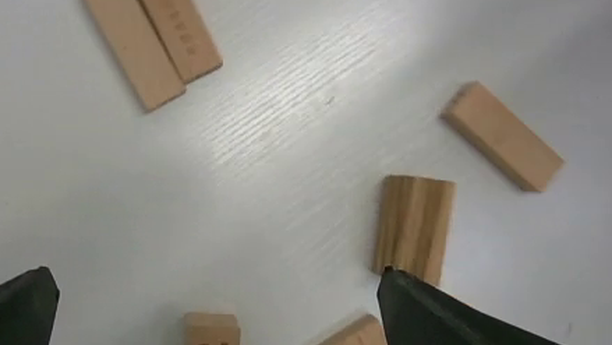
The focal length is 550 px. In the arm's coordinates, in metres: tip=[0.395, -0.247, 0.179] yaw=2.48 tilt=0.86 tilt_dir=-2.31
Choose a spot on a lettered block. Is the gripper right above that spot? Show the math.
Lettered block: at (211, 333)
Going straight down, the gripper lands at: (201, 242)
Error right in the image ≈ 0.003 m
Error up in the image ≈ -0.047 m
Image right, in the arm's axes = (cos(yaw), sin(yaw)) = (cos(2.48), sin(2.48)) = (-0.789, 0.614)
Image up, in the arm's axes = (-sin(yaw), cos(yaw)) = (-0.614, -0.789)
Move = error right · image right + error up · image up = 0.003 · (-0.789, 0.614) + (-0.047) · (-0.614, -0.789) = (0.026, 0.039) m
New position = tip + move = (0.395, -0.247) + (0.026, 0.039) = (0.421, -0.208) m
Length of the move = √(0.026² + 0.039²) = 0.047 m
Lined up (within 0.02 m)? 0.047 ≥ 0.02, so no
